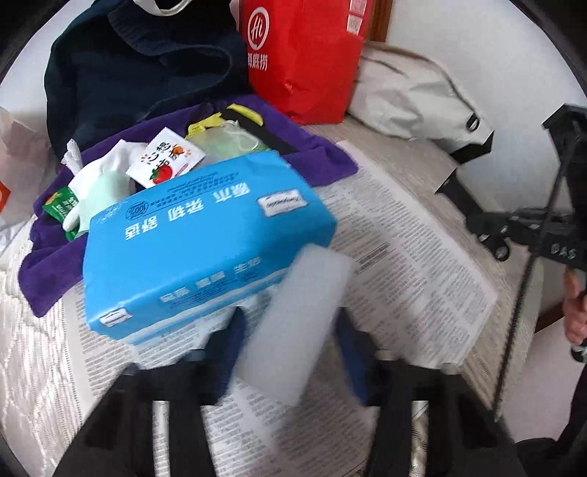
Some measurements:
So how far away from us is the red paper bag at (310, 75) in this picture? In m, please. The depth is 0.236 m.
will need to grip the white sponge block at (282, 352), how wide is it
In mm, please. 30 mm
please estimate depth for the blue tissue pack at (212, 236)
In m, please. 0.109 m, roughly.
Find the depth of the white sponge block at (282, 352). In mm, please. Estimated at 92 mm.
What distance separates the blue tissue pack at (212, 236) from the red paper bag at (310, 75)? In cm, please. Just about 27.7 cm.
